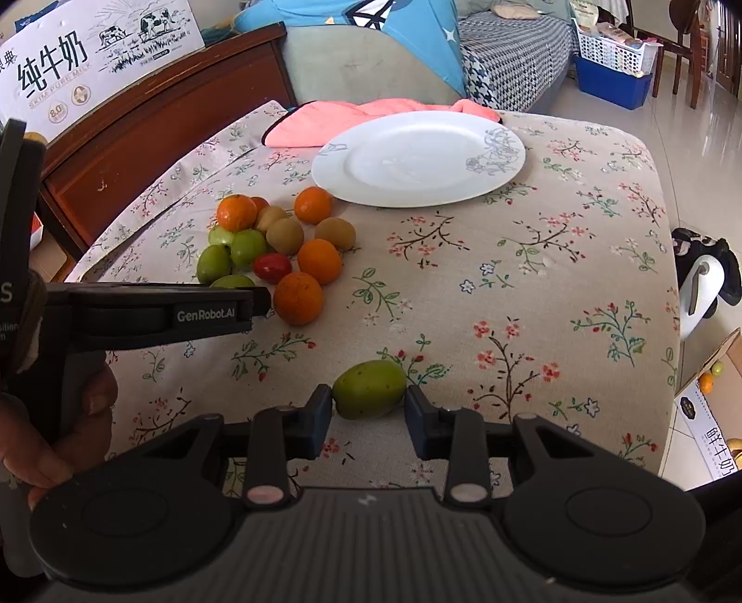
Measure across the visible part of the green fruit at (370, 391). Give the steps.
Actual span ≈ 2.4 cm
Edge pixels: (363, 363), (377, 416)
Apparent span = √((377 - 363)² + (416 - 363)²) = 55 px
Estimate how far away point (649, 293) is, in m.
0.172
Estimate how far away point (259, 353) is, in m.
0.204
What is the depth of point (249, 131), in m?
0.464
